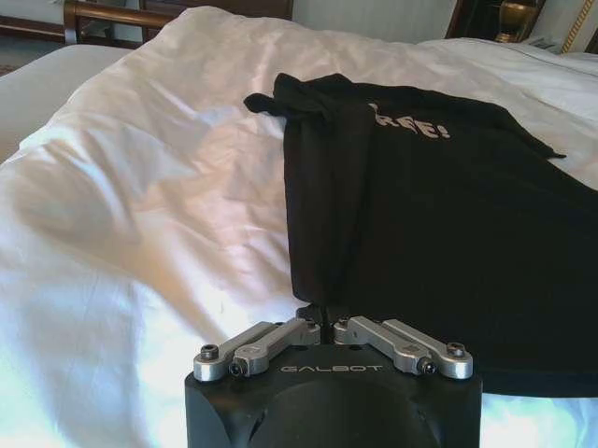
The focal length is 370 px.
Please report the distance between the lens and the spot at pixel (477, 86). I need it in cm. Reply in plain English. From the lens, the spot at pixel (477, 86) is about 102.7 cm away.
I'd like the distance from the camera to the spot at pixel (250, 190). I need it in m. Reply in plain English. Seen from the camera, the spot at pixel (250, 190) lies at a depth of 0.405 m.
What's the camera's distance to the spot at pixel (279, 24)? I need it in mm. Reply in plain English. In camera coordinates, the spot at pixel (279, 24) has a depth of 1393 mm.
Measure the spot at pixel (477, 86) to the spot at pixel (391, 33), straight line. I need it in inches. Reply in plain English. The spot at pixel (477, 86) and the spot at pixel (391, 33) are 115.2 in apart.
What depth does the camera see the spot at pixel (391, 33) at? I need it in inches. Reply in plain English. From the lens, the spot at pixel (391, 33) is about 138.5 in away.
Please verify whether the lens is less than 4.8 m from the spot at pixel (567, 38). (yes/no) yes
